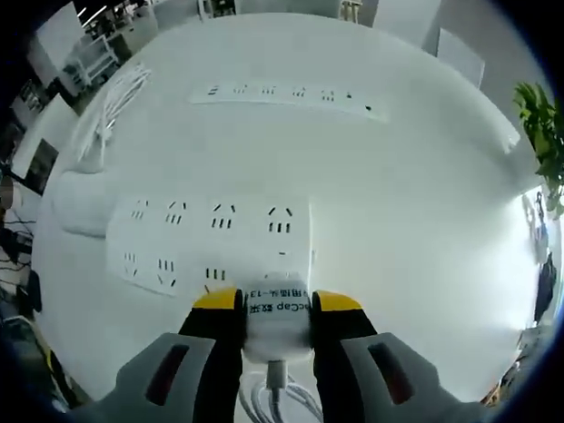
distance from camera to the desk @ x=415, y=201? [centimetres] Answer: Around 18.5 centimetres.
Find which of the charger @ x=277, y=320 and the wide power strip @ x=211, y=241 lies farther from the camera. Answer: The wide power strip is the farther one.
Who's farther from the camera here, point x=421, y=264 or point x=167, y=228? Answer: Point x=421, y=264 is further away.
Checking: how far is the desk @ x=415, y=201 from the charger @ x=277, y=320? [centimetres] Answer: Around 20.1 centimetres, point to point.
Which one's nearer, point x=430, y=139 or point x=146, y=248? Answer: That would be point x=146, y=248.
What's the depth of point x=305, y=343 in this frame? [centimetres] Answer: I'd estimate 7.5 centimetres.
